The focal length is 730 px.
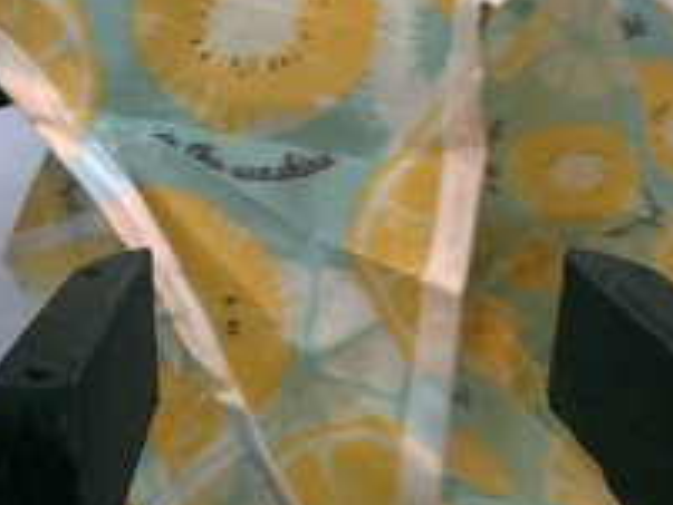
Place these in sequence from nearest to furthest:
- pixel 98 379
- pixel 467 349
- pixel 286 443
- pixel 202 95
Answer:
pixel 98 379, pixel 286 443, pixel 202 95, pixel 467 349

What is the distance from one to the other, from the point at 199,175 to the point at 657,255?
0.530 feet

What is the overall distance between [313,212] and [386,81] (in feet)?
0.106

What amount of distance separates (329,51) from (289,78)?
11mm

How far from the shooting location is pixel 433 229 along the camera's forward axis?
14.3cm

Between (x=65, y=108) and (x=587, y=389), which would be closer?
(x=587, y=389)

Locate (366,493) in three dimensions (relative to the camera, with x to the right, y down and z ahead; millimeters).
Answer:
(6, 46, 138)

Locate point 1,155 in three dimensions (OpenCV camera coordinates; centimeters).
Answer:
(-15.9, -4.6, 33.5)

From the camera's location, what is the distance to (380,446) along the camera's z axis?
0.139 m

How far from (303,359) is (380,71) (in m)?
0.064

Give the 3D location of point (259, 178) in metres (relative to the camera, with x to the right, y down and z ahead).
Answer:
(-0.017, -0.016, 0.160)

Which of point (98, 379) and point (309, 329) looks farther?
point (309, 329)

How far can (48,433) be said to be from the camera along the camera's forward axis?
0.068 metres

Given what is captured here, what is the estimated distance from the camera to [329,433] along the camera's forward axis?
14.3 centimetres

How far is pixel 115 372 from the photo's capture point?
8.3 centimetres

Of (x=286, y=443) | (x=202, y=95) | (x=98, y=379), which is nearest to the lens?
(x=98, y=379)

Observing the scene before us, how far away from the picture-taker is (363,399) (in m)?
0.143

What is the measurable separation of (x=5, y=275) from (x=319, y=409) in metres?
0.186

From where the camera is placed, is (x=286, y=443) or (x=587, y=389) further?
(x=286, y=443)

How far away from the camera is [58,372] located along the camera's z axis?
7.0 centimetres

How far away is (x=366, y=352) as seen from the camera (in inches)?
5.69

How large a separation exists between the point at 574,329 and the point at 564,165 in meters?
0.167

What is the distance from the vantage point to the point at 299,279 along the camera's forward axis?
5.95 inches
